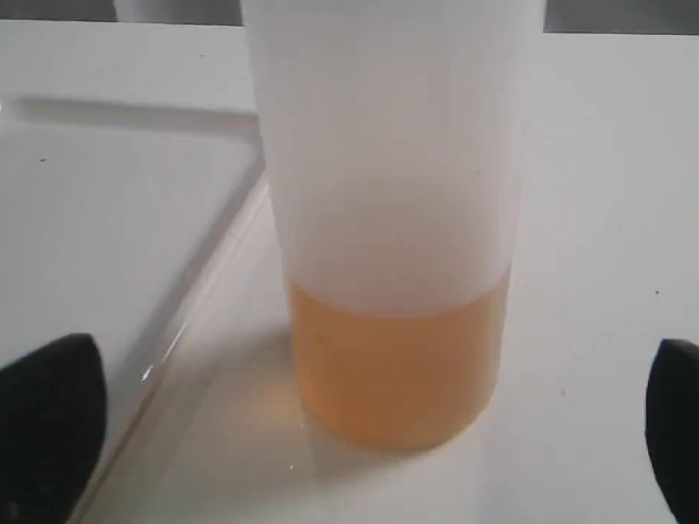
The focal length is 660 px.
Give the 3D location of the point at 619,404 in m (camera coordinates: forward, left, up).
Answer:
(0.222, -0.090, -0.047)

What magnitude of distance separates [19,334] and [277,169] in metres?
0.155

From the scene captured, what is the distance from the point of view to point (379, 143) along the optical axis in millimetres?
138

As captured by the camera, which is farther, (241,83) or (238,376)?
(241,83)

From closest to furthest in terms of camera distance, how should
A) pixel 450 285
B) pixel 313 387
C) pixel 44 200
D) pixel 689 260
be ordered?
pixel 450 285
pixel 313 387
pixel 689 260
pixel 44 200

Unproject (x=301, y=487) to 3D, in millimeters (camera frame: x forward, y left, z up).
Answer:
(205, 14, -68)

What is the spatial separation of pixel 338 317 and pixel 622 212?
0.185 meters

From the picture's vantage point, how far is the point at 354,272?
162 millimetres

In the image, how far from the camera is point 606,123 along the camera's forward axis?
0.364m

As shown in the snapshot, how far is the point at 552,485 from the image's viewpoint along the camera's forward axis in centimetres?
20.1

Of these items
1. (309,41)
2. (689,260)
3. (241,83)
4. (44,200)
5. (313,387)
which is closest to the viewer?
(309,41)

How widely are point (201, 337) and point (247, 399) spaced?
3.6cm

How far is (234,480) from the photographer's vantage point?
0.682ft

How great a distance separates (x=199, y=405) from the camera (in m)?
0.230

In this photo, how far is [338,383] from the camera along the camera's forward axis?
19.6 centimetres

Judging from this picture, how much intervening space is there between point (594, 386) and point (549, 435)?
0.090ft

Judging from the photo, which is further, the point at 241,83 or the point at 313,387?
the point at 241,83

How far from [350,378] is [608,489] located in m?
0.084

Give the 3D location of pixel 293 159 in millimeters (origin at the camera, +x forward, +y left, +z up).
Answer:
(150, 13, 23)

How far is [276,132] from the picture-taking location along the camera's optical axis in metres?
0.150

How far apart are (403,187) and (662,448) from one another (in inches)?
2.81

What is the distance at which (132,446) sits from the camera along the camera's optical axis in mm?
219

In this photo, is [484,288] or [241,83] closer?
[484,288]
